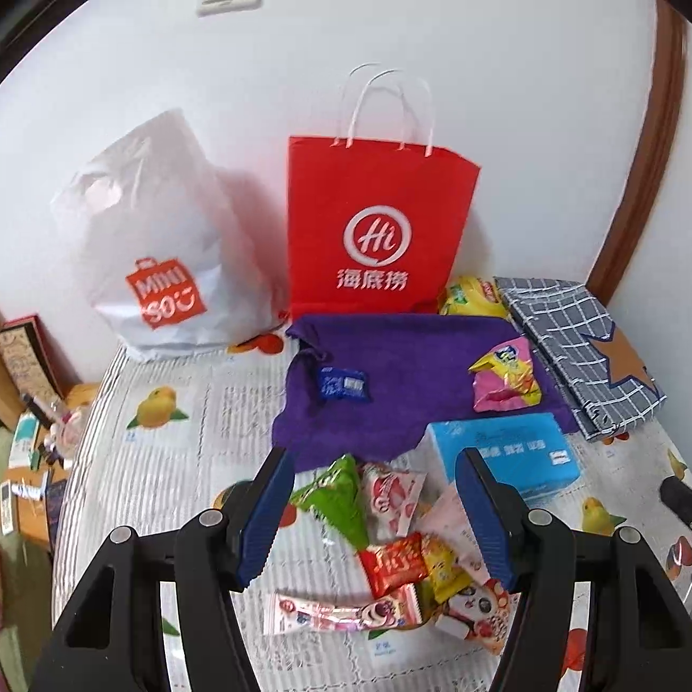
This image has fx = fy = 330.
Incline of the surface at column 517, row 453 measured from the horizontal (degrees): 5°
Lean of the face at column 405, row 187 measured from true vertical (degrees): 4°
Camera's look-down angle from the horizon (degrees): 40°
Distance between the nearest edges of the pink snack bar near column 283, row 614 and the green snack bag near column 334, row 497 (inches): 1.7 inches
